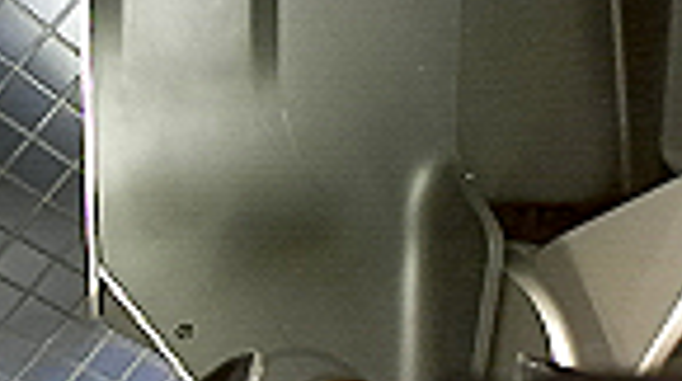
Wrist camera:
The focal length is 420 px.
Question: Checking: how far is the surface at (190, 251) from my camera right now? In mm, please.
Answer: The surface at (190, 251) sits about 233 mm away.

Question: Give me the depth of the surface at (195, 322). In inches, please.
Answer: Somewhere near 9.3 in.

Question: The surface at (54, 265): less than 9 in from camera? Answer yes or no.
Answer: No

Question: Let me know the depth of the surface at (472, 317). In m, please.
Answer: 0.257 m, roughly.

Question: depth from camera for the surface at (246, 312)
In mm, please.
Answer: I'd say 247 mm.

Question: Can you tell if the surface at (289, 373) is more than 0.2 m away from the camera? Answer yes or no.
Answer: Yes

